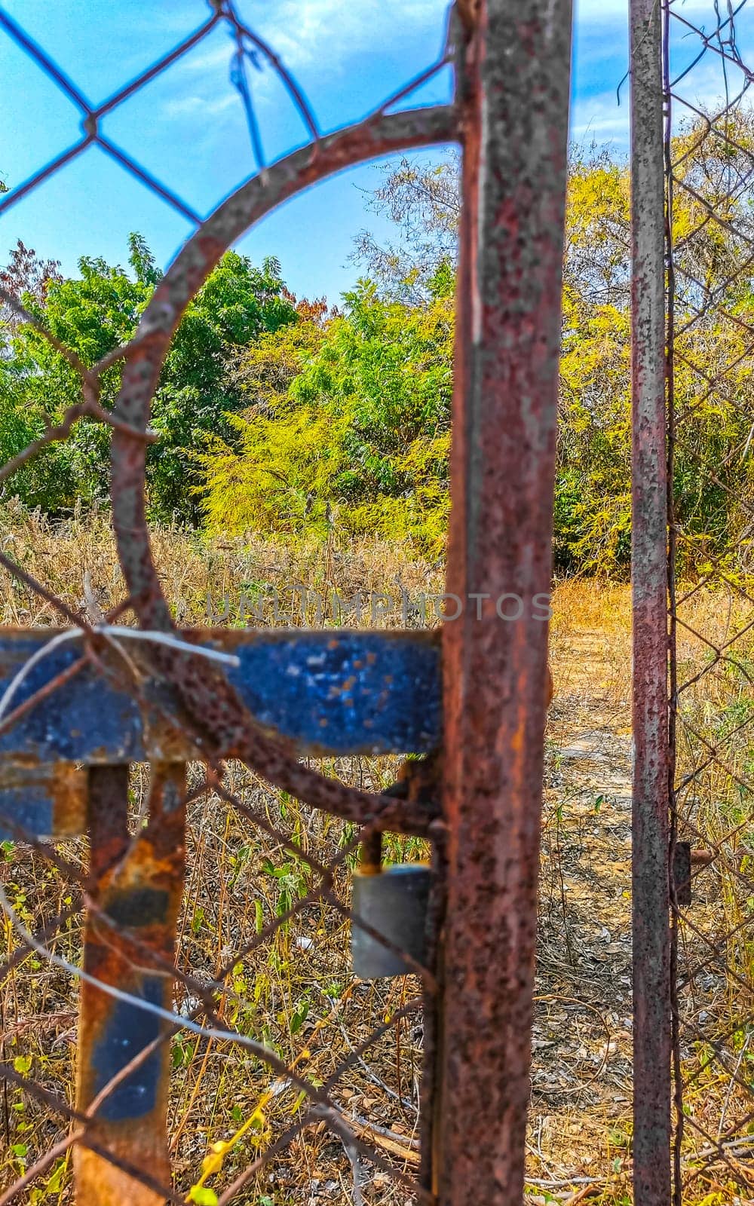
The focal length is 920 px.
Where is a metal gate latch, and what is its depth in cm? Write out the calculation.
Pixel: (389, 913)
Endpoints: (381, 835), (387, 974)
Span in pixels = √((387 − 381)² + (974 − 835)²) = 139 px
Physical span ≈ 7.7 cm
Distance from the camera = focal length × physical span / span in pixels = 920 × 7.7 / 139 = 51.0 cm
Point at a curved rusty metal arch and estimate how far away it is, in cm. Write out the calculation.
Pixel: (130, 461)
Endpoints: (226, 757), (262, 172)
Span in pixels = √((262 − 226)² + (757 − 172)²) = 586 px
Physical span ≈ 29.2 cm
Distance from the camera = focal length × physical span / span in pixels = 920 × 29.2 / 586 = 45.8 cm
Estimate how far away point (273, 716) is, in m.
0.49
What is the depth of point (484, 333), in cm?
46.1
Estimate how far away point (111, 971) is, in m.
0.50
